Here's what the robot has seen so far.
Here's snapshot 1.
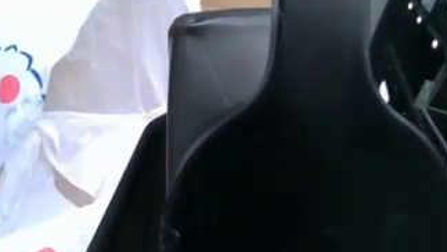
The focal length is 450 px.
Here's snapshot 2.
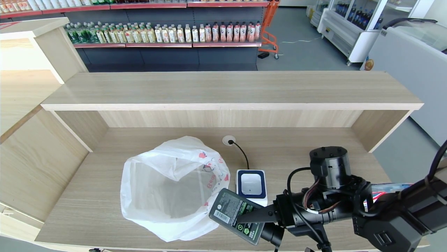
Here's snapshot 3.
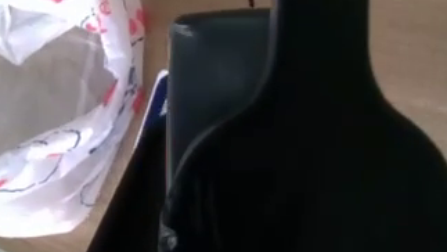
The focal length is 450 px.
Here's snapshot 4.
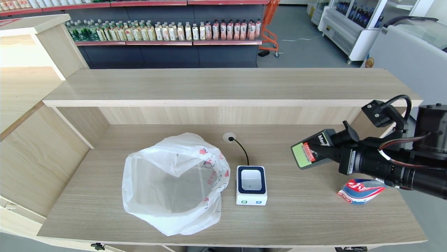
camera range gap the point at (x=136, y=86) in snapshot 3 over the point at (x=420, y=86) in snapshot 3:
0.061 metres.
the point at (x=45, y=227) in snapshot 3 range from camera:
0.408 metres.
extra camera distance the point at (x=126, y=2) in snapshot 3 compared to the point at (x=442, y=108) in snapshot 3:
0.073 metres.
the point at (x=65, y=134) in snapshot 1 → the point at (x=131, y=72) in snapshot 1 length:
0.087 metres.
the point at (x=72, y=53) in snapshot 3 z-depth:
0.492 metres.
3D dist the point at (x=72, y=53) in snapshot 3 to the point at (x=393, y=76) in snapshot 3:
0.326 metres.
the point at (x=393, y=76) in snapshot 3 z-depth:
0.379 metres.
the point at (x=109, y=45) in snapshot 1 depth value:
0.424 metres.
